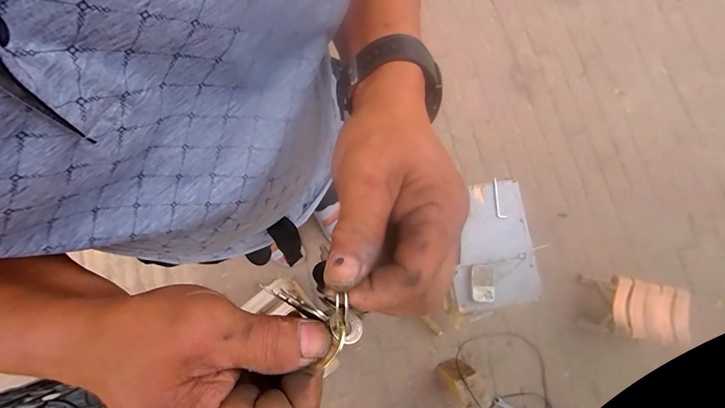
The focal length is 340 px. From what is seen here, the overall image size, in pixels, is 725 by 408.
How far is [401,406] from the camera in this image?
1.197 meters

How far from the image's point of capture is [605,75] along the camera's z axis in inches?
58.71

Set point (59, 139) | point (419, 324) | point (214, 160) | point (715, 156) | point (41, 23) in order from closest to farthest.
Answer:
point (41, 23), point (59, 139), point (214, 160), point (419, 324), point (715, 156)

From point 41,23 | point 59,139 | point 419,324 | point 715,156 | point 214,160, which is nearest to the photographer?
point 41,23

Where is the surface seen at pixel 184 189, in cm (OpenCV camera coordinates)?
(-11.2, -0.9, 21.4)

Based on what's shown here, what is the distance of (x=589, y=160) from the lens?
1425mm

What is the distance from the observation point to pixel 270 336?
0.533 feet

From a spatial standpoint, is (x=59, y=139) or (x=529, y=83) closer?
(x=59, y=139)

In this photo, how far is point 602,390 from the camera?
3.979ft

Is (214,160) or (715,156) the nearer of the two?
(214,160)

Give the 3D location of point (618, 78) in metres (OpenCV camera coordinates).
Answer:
(1.123, -0.549, 1.488)

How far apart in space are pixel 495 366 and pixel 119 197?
134.5 cm

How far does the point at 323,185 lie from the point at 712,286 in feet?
5.297

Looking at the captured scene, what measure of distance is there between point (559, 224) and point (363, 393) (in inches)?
39.29

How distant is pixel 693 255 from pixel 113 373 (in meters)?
1.836

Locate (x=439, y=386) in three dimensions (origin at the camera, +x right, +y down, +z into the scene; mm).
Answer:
(279, 657, 1221)

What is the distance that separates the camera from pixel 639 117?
1452 millimetres

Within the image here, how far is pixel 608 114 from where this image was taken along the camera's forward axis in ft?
4.796

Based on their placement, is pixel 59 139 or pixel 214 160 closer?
pixel 59 139

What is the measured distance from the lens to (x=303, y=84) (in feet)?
0.732

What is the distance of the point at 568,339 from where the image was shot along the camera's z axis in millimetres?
1274

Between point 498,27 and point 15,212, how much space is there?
1746 millimetres

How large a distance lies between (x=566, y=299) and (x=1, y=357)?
1516 mm
